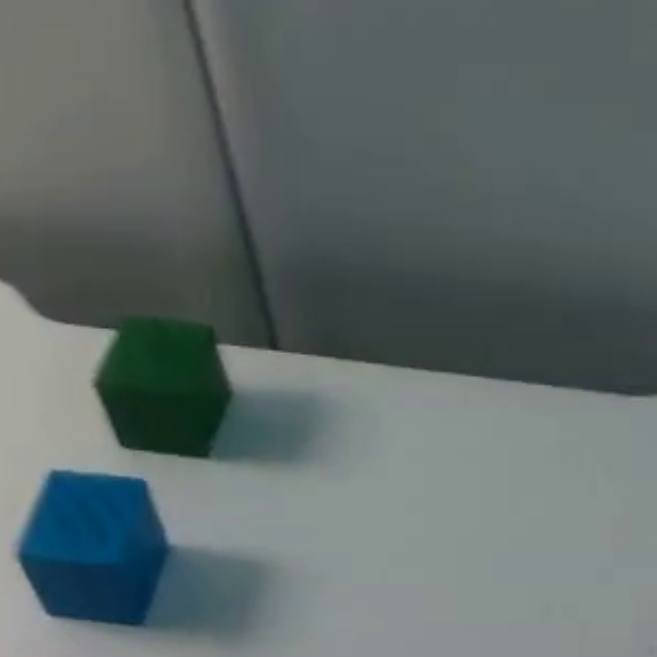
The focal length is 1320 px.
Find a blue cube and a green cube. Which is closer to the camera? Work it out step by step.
Blue cube: pixel (92, 551), depth: about 59.1 cm
Green cube: pixel (159, 381), depth: about 65.7 cm
Depths: 59.1 < 65.7
Closer to the camera: blue cube
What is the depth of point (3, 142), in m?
0.77
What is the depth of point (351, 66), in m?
0.65
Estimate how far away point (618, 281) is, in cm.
70.3
